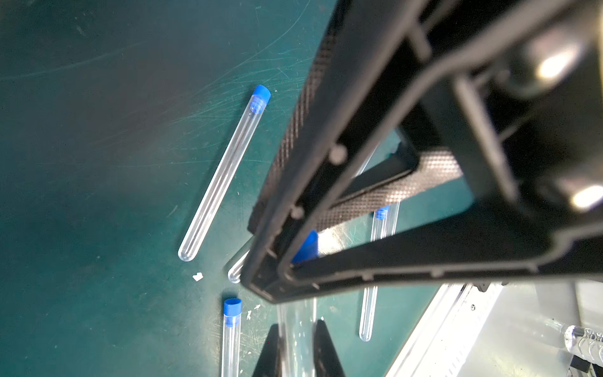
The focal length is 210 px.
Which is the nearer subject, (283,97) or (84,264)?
(84,264)

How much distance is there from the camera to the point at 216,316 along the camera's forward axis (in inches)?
7.45

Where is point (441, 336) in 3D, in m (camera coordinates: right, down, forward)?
(0.208, 0.207, 0.315)

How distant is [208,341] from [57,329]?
0.106 meters

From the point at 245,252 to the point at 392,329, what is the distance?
0.733ft

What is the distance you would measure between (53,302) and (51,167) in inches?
3.51

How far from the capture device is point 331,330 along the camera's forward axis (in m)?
0.240

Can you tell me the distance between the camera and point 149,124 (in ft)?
0.556

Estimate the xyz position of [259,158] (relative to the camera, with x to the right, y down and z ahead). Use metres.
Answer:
(-0.041, -0.026, 0.206)

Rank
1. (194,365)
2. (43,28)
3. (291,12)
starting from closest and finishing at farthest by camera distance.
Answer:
(43,28) → (194,365) → (291,12)

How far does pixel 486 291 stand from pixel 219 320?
1.406ft

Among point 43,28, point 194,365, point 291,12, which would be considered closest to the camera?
point 43,28

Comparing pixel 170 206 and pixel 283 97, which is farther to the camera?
pixel 283 97

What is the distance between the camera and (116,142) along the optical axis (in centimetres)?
16.0

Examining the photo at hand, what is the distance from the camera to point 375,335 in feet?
0.875

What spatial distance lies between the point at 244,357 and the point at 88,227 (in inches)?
6.62

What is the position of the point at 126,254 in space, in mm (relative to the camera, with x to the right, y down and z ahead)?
(-137, 48, 162)

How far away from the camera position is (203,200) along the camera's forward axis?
185 millimetres

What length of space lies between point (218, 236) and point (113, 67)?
146 millimetres

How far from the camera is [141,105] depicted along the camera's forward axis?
16.7 cm

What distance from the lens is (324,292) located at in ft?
0.259

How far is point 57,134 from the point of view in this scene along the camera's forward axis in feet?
0.481

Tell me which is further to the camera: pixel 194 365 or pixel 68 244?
pixel 194 365
